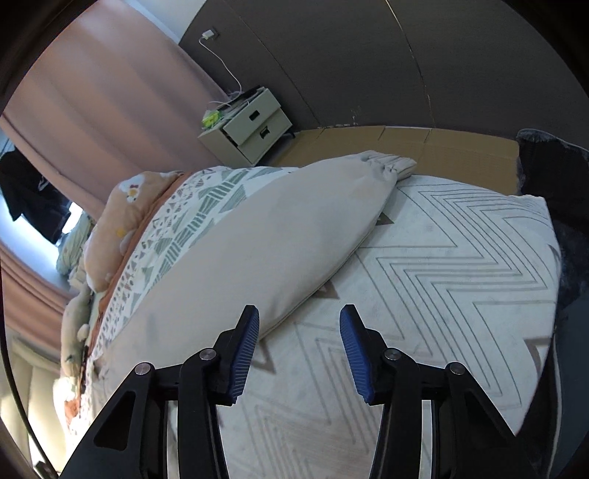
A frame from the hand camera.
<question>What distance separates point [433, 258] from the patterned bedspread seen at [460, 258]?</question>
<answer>Roughly 23mm in a straight line.</answer>
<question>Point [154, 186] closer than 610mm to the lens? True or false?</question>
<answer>False.</answer>
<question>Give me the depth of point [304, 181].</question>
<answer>About 268mm from the camera.</answer>
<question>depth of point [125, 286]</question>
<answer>It's roughly 540mm from the lens.</answer>
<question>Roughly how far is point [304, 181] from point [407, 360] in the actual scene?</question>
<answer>My estimate is 237mm.</answer>
